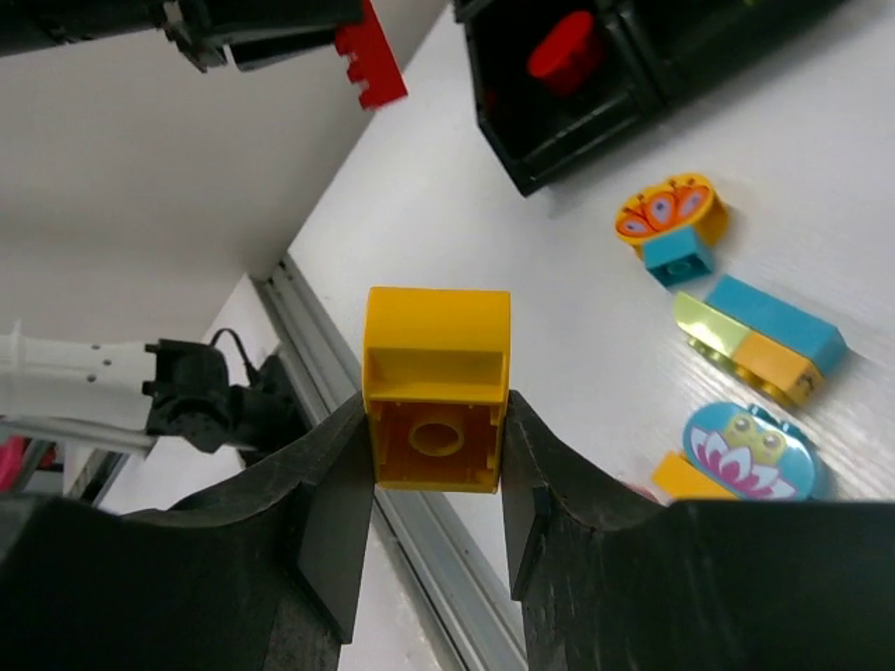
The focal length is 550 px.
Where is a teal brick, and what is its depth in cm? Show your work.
Pixel: (778, 320)
Edge pixels: (769, 337), (789, 303)
Size in pixels = √((789 - 769)² + (337 - 303)²) = 39 px
Real size ≈ 1.9 cm
Depth = focal length · real size / size in pixels = 550 · 1.9 / 39 = 26.8 cm
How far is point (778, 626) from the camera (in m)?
0.029
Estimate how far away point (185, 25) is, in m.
0.257
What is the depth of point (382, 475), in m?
0.145
